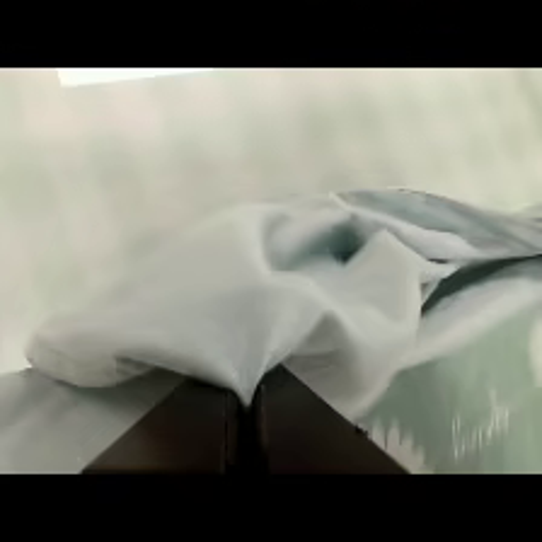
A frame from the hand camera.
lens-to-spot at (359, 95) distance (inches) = 25.8
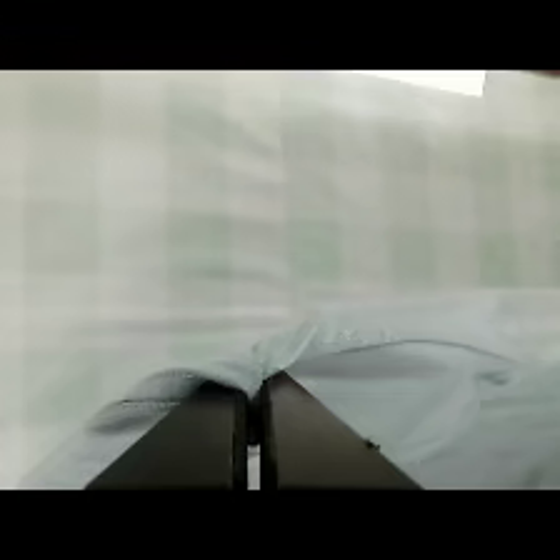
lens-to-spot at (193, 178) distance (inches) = 14.0
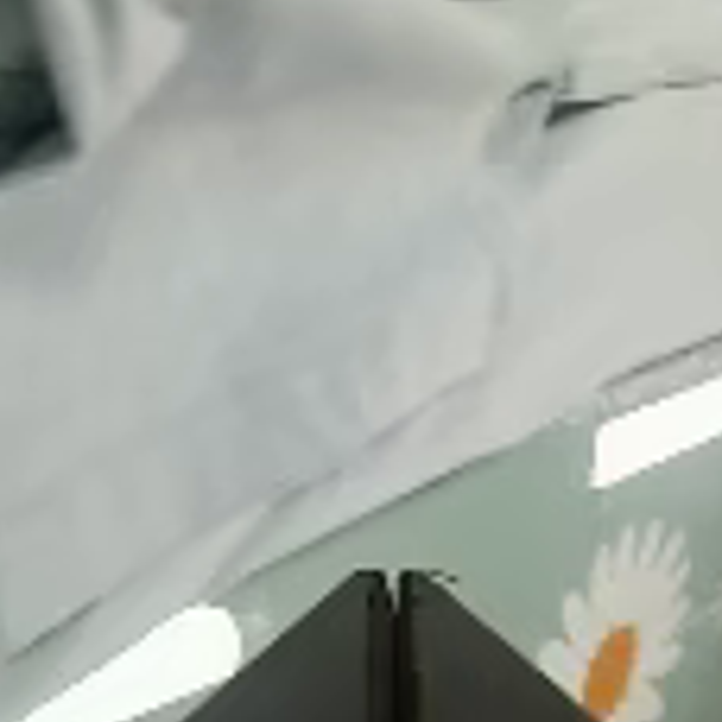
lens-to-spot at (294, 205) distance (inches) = 11.6
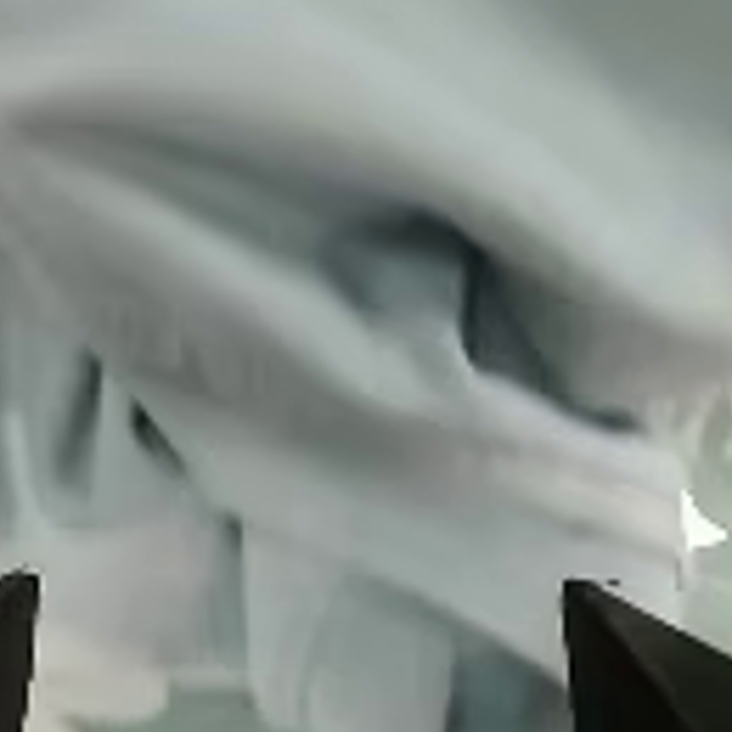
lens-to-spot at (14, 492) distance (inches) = 8.0
